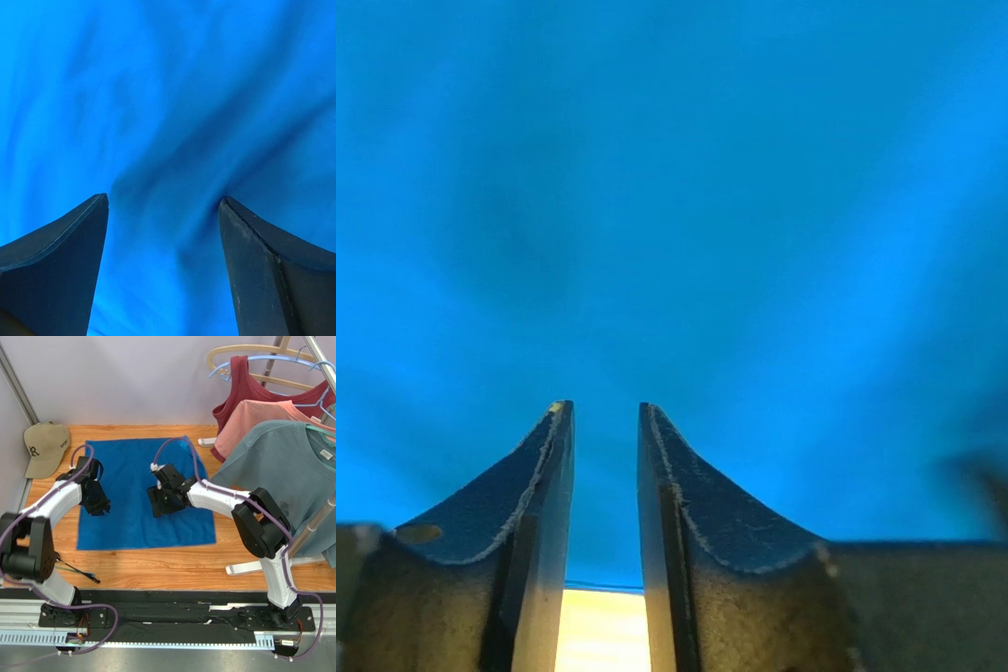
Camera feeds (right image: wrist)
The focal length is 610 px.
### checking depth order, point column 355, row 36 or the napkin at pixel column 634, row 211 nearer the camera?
Point column 355, row 36 is nearer.

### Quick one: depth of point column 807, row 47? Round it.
About 16 cm from the camera.

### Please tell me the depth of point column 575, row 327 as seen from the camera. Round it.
It's roughly 19 cm from the lens.

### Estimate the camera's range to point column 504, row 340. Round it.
Close to 18 cm.

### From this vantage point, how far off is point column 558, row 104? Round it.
Close to 15 cm.

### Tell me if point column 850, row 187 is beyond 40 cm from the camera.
no

